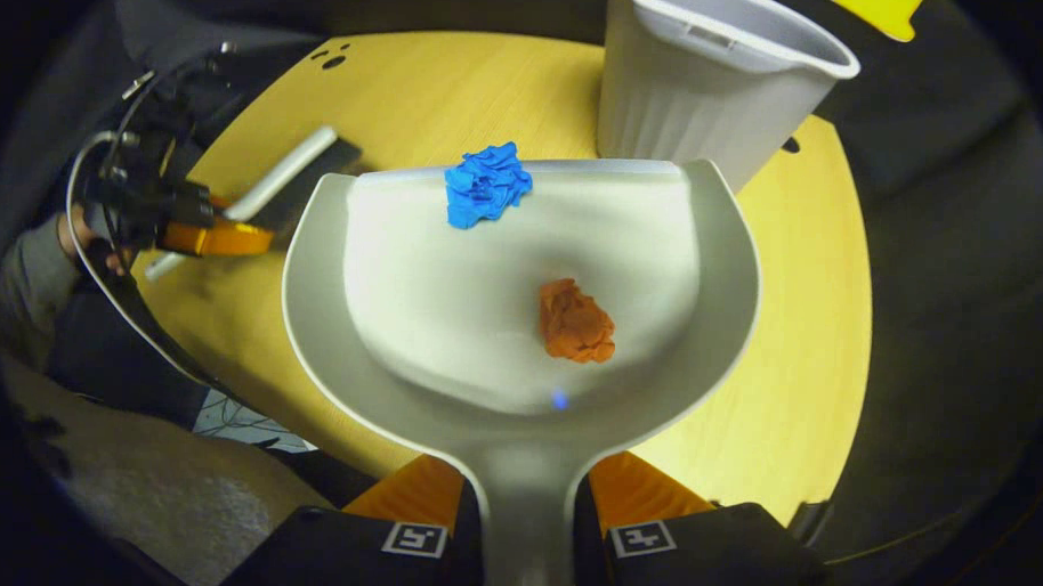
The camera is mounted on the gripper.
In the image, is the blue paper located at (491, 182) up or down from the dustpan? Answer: Up.
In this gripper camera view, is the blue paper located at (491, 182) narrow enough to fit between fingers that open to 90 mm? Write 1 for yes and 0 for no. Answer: 1
